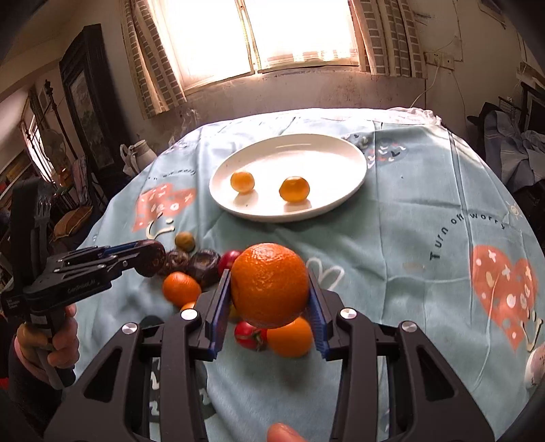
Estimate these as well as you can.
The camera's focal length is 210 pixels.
[request] I'd like the distance from the camera to the round orange at 270,285.
[reply] 0.094 m
[request] Is the point at 406,288 further away from the camera than the point at 140,216? Yes or no?
[reply] no
[request] depth of the point at 213,55
[reply] 0.892 m
[request] closest to cam between the point at 239,83 and the point at 254,173?
[reply] the point at 254,173
[request] Is the distance from the camera to the point at 177,338 greater than the distance to the point at 255,105? Yes or no?
[reply] no
